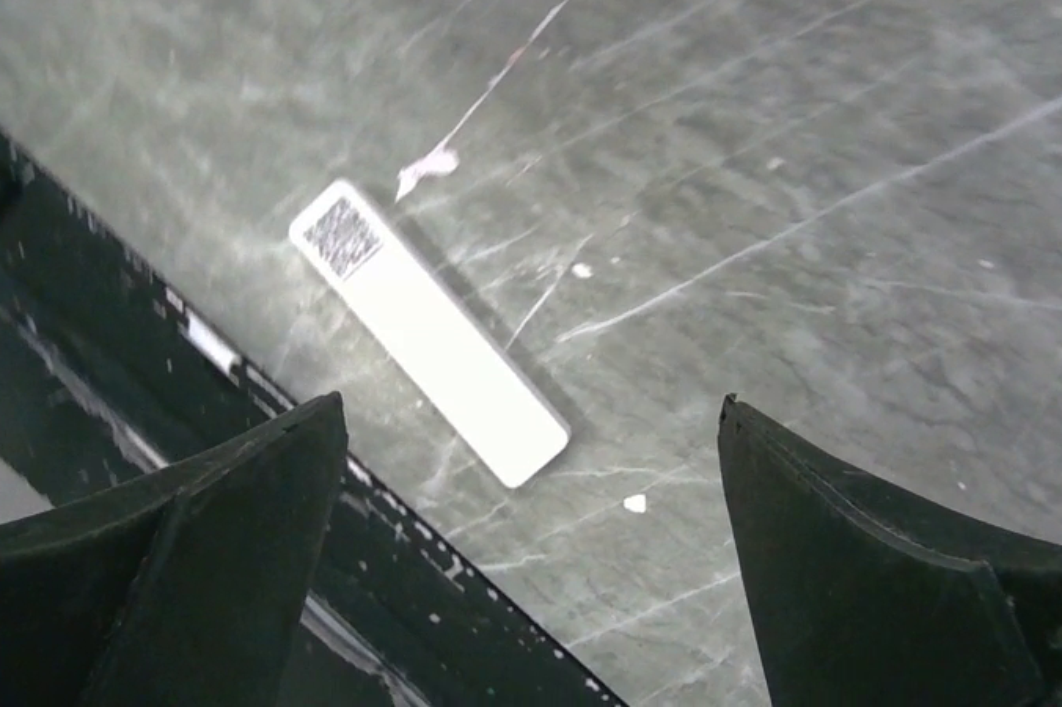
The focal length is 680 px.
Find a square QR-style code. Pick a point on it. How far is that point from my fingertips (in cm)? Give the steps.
Where the fingertips would meet: at (527, 412), depth ≈ 14.9 cm
Square QR-style code: at (340, 234), depth ≈ 28.9 cm
Forward = object depth - fingertip depth = 28.9 - 14.9 = 14.0 cm
Right of the fingertips ≈ -8.5 cm
Down from the fingertips ≈ -5.7 cm
Straight-line distance = √(forward² + right² + down²) = √(14.0² + (-8.5)² + (-5.7)²) = 17.3 cm
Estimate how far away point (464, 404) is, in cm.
28.7
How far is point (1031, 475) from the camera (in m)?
0.291
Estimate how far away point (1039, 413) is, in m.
0.289
